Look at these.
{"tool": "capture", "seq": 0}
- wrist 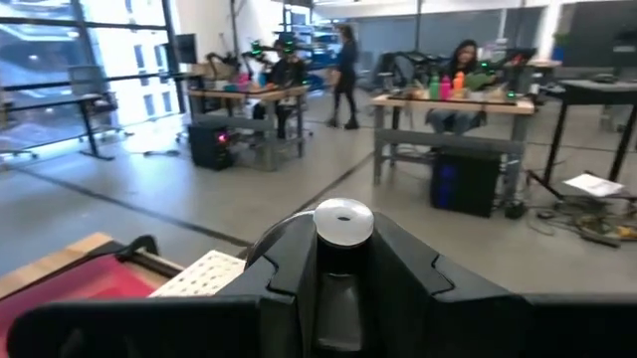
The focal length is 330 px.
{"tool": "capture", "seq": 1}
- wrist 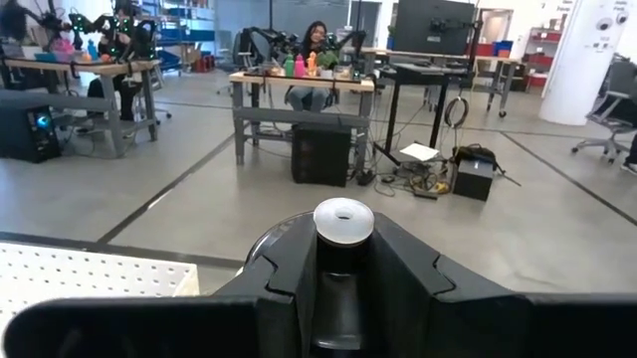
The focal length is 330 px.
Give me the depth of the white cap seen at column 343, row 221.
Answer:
The distance between the camera and the white cap seen at column 343, row 221 comes out to 3.9 inches.
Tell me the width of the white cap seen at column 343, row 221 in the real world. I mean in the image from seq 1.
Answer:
The white cap seen at column 343, row 221 has a width of 0.7 inches.
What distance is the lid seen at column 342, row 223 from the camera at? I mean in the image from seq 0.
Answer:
The lid seen at column 342, row 223 has a depth from the camera of 3.8 inches.
